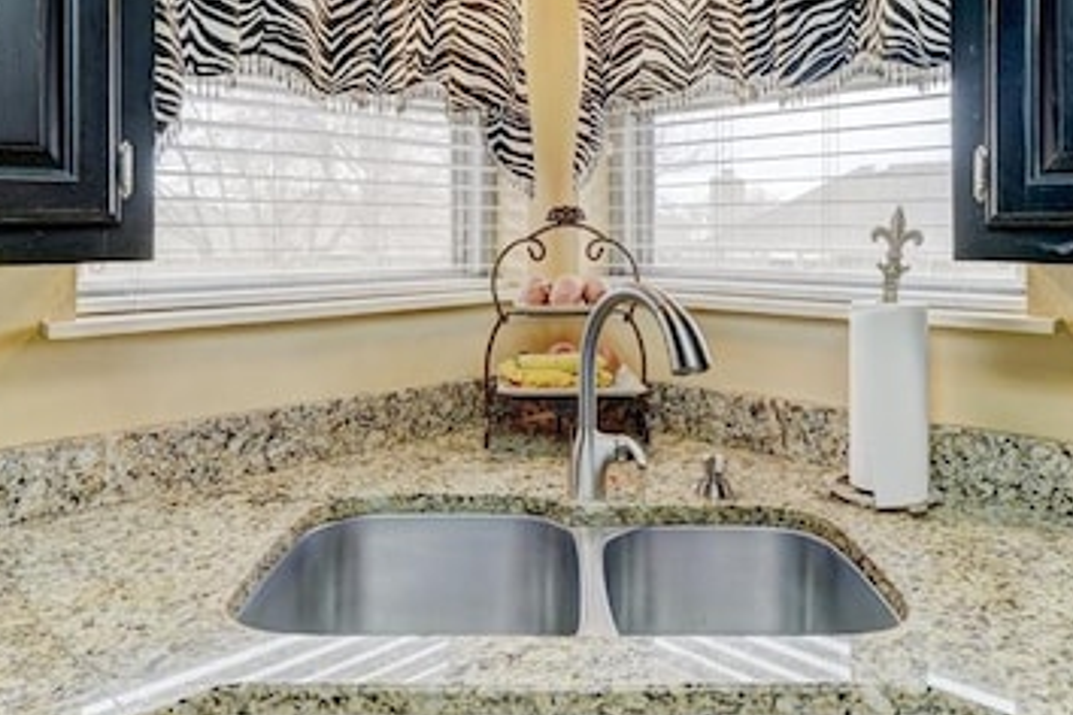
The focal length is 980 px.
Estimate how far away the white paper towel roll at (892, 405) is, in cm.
144.0
